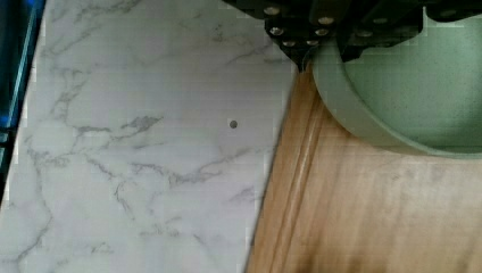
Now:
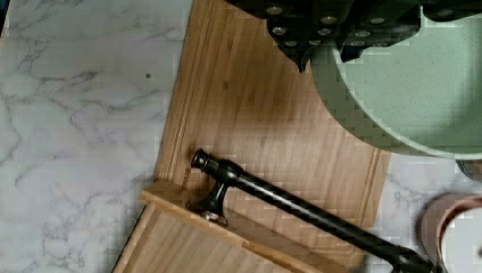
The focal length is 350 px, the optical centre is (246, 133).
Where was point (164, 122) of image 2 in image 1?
[257, 205]
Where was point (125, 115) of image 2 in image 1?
[196, 190]
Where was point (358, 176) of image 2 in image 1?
out of view
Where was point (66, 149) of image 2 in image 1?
[109, 239]
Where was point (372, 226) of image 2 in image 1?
out of view
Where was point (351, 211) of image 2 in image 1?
out of view
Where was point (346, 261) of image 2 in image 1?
out of view
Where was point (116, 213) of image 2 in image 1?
out of view
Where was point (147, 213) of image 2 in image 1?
out of view
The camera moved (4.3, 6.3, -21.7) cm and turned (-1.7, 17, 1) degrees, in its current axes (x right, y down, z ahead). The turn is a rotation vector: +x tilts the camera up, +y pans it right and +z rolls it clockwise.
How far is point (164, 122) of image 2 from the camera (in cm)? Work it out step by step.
In image 1: (257, 205)
Lens distortion: small
Without the rotation = (257, 205) rotated by (1.7, -17, -1) degrees = (152, 197)
Disparity in y = 197 - 122 = 75 px
Pixels from centre = 197 - 133 = 64 px
Depth = (focal length × move down - pixels from centre × move ahead) / disparity = (350 × 6.3 - 64 × (-21.7)) / 75 = (2205 - (-1388.8)) / 75 = 3593.8 / 75 = 47.9 cm
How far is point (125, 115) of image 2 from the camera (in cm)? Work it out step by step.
In image 1: (196, 190)
Lens distortion: small
Without the rotation = (196, 190) rotated by (1.7, -17, -1) degrees = (83, 186)
Disparity in y = 186 - 115 = 71 px
Pixels from centre = 186 - 133 = 53 px
Depth = (focal length × move down - pixels from centre × move ahead) / disparity = (350 × 6.3 - 53 × (-21.7)) / 71 = (2205 - (-1150.1)) / 71 = 3355.1 / 71 = 47.3 cm
